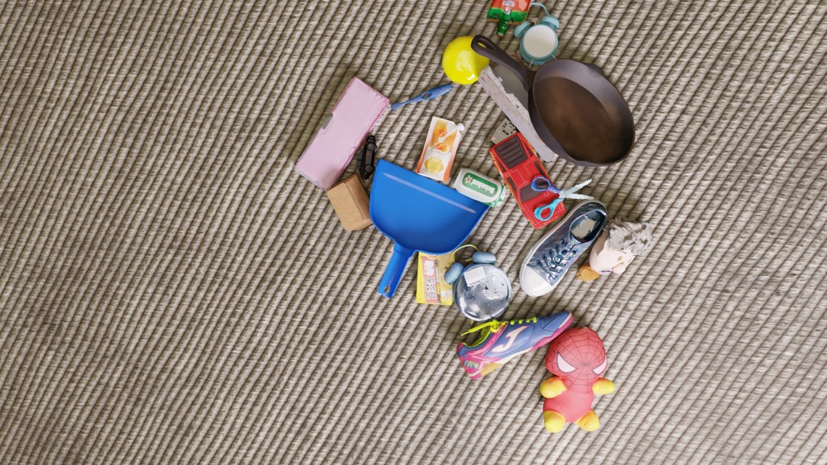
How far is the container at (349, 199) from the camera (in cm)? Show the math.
Edges: (341, 181), (364, 228)
Physical size parallel to the image plane ~ 10.8 cm
Size in pixels = sqrt((364 - 341)**2 + (228 - 181)**2) = 52 px
Focal length ~ 590 px
Depth = focal length * physical size / size in pixels = 590 * 10.8 / 52 = 122.5 cm
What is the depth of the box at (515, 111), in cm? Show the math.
Edges: (484, 68), (557, 157)
Physical size parallel to the image plane ~ 22.3 cm
Size in pixels = sqrt((557 - 484)**2 + (157 - 68)**2) = 115 px
Depth = focal length * physical size / size in pixels = 590 * 22.3 / 115 = 114.4 cm
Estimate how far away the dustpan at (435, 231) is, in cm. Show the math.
Edges: (386, 160), (386, 297)
Physical size parallel to the image plane ~ 27.2 cm
Size in pixels = 297 - 160 = 137 px
Depth = focal length * physical size / size in pixels = 590 * 27.2 / 137 = 117.1 cm
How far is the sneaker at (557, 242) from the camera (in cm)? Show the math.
Edges: (599, 201), (523, 291)
Physical size parallel to the image plane ~ 23.1 cm
Size in pixels = sqrt((599 - 523)**2 + (291 - 201)**2) = 118 px
Depth = focal length * physical size / size in pixels = 590 * 23.1 / 118 = 115.5 cm
